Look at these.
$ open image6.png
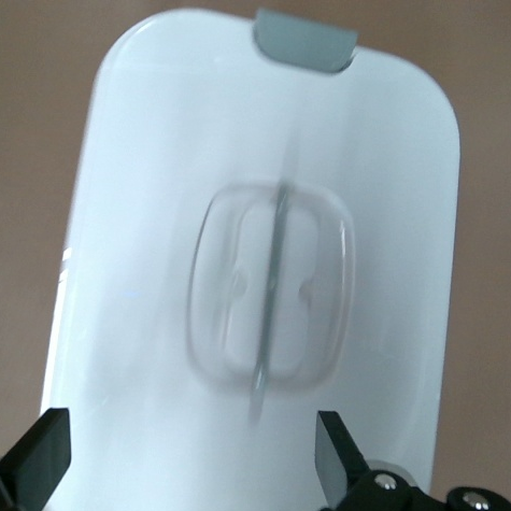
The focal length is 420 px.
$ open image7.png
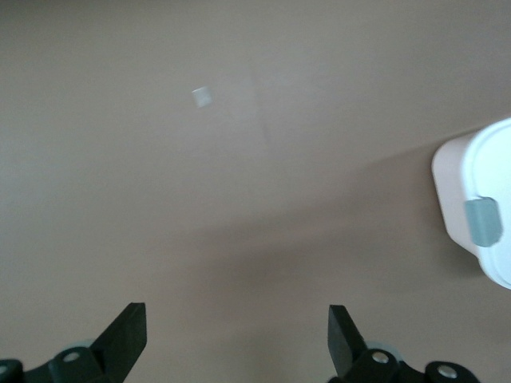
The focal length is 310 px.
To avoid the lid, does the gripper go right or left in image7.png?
left
